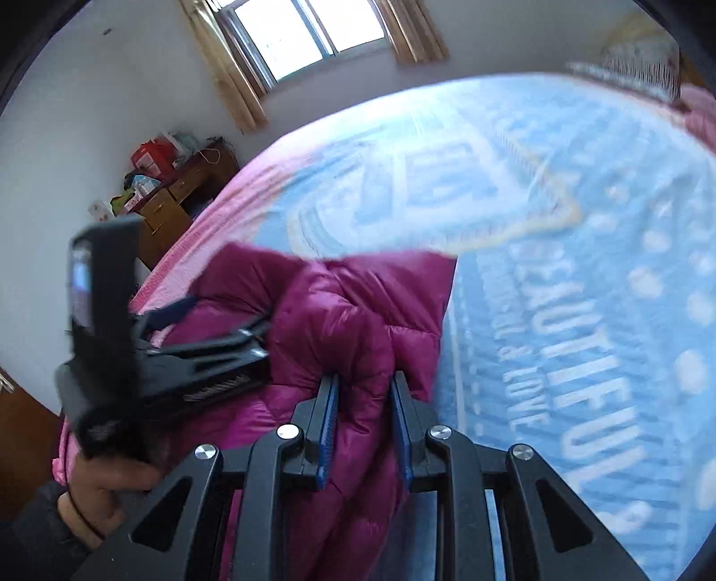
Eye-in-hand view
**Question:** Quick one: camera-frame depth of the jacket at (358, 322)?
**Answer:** 11.3 cm.

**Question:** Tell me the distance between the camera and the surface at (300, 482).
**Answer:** 6.6 cm.

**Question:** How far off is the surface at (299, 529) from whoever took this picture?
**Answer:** 7.2 cm.

